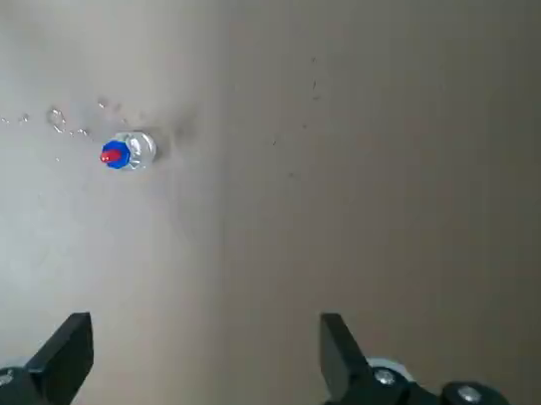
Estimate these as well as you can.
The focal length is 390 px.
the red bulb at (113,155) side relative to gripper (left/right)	left
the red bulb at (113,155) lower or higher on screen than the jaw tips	higher
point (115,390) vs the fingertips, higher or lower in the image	lower
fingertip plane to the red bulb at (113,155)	33.0 cm
